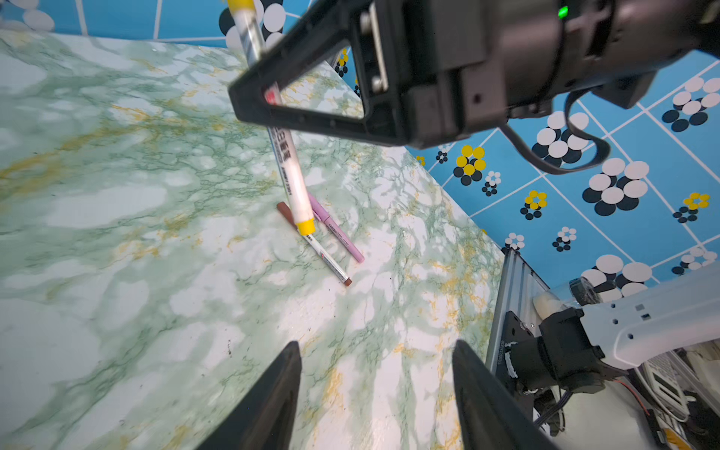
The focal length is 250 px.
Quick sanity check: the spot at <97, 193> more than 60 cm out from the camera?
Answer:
No.
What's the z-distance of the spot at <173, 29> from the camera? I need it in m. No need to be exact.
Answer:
Approximately 0.43 m.
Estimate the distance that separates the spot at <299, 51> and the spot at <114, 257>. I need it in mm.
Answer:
Approximately 257 mm.
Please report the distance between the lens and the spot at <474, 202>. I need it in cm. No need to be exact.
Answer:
Approximately 68 cm.
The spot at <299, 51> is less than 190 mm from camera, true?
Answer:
Yes.
